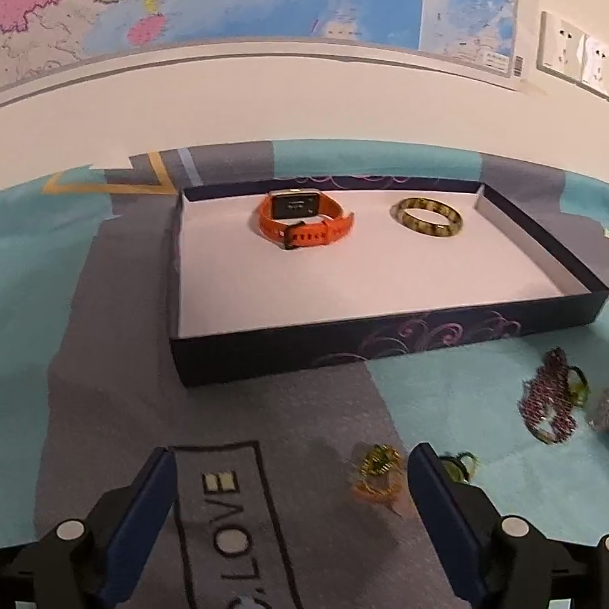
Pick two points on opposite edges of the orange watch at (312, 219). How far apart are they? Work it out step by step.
Physical span ~ 7.0 cm
Edge pixels: (259, 219), (353, 219)
Span in the image = 353 - 259 = 94 px
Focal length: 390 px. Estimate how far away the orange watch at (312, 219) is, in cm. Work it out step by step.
Distance from the camera = focal length * physical span / span in the image = 390 * 7.0 / 94 = 29.0 cm
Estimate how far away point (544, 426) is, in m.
0.168
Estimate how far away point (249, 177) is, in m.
0.356
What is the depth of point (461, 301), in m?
0.237
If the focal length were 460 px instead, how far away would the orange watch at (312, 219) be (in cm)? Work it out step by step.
Distance from the camera = focal length * physical span / span in the image = 460 * 7.0 / 94 = 34.3 cm
